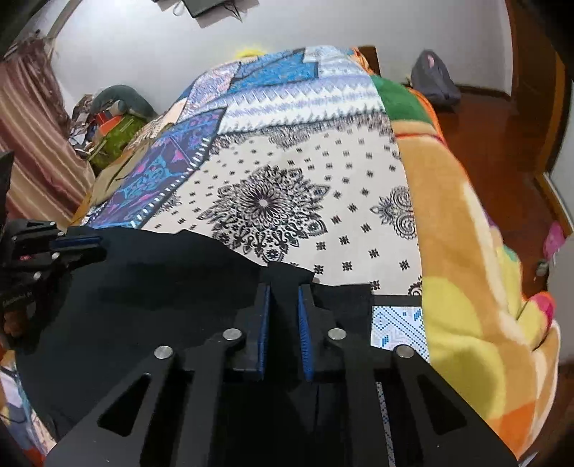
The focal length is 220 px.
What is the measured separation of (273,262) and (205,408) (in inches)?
4.07

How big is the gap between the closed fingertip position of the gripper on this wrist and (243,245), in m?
0.049

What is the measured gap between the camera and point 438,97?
840mm

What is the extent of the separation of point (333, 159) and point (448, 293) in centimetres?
15.4

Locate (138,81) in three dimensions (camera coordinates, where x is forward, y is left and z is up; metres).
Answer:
(1.150, 1.132, 1.254)

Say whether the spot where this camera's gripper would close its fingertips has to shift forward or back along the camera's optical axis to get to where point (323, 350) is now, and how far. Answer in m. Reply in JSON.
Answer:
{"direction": "back", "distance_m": 0.053}

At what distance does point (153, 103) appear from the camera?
1350 millimetres

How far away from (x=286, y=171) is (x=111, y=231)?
184 mm

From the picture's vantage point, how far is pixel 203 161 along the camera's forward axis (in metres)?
0.263

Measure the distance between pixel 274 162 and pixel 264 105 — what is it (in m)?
0.143

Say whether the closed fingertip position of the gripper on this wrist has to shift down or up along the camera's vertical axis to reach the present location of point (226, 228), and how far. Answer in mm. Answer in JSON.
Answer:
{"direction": "up", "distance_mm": 44}

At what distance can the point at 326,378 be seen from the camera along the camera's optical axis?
6.6cm

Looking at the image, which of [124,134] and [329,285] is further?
[124,134]

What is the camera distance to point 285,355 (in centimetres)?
10.4

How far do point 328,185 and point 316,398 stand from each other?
157 millimetres

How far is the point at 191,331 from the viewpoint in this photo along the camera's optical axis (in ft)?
0.371

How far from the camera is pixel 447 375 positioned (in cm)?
7.7

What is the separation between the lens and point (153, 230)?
0.172 metres

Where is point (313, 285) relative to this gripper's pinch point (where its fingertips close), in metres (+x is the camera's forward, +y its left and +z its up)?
(0.002, -0.019, 0.008)

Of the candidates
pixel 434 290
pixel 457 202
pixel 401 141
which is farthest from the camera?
pixel 401 141

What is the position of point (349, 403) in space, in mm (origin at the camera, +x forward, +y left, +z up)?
(47, -19, -46)

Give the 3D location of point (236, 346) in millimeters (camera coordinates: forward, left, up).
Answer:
(75, 17, -40)

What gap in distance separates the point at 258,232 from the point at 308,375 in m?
0.111

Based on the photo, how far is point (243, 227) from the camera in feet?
0.535

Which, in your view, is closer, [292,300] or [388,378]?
[388,378]

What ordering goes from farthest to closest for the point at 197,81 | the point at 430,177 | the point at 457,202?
1. the point at 197,81
2. the point at 430,177
3. the point at 457,202
